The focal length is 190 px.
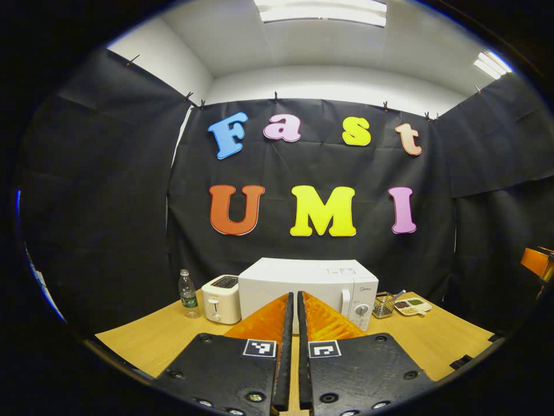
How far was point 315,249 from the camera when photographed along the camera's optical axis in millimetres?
871

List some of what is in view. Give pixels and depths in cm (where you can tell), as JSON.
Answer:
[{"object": "white toaster", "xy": [220, 298], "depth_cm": 50.4}, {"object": "wire basket", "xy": [384, 305]}, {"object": "water bottle", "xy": [187, 293]}, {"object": "wooden table", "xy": [163, 341]}, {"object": "white microwave", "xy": [307, 281], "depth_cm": 45.1}]

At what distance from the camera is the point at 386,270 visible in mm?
783

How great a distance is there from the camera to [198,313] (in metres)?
0.527

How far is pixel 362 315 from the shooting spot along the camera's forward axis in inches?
15.93

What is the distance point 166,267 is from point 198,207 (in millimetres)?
440

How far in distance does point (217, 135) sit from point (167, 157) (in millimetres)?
346

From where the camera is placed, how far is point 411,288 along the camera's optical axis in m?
0.727

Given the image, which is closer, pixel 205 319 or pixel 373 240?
pixel 205 319

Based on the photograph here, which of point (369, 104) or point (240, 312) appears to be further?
point (369, 104)

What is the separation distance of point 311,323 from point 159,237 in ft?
3.383

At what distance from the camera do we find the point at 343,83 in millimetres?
1173

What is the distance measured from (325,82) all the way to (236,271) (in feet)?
5.816

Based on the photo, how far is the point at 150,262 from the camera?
794 millimetres

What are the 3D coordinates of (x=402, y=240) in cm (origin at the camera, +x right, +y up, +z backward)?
(65.1, -19.5, -78.9)

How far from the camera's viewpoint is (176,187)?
3.146 feet

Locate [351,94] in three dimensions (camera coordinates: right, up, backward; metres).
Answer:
(0.535, 0.995, -1.072)

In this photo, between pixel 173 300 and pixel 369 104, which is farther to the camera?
pixel 369 104
